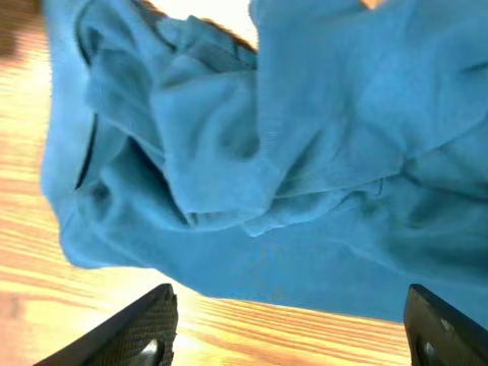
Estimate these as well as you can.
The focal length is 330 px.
Operator: What is the remaining forward travel for the fingers to reach the blue fabric at <344, 172>? Answer in a sentence.
Robot: The blue fabric at <344, 172> is 12.4 cm ahead.
Operator: The blue fabric at <344, 172>, relative to the gripper: left side or right side? Tell me briefly.
Robot: right
